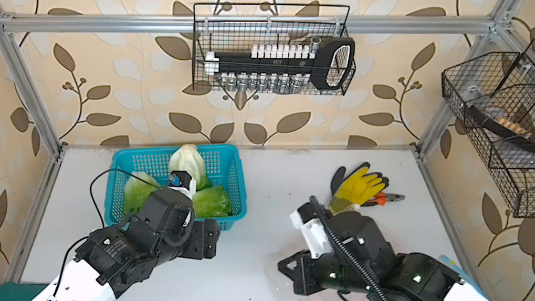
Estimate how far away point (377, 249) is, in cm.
53.1
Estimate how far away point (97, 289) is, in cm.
46.6
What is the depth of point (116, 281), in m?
0.481
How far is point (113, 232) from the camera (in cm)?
53.1
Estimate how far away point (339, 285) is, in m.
0.597
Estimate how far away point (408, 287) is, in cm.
48.8
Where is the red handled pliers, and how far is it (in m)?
(380, 198), 1.078 m
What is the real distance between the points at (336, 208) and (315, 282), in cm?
47.0
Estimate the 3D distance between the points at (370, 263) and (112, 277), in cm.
34.0
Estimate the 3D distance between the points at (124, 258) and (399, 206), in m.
0.863
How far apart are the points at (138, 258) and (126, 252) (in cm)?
1.7
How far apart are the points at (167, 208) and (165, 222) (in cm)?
2.6
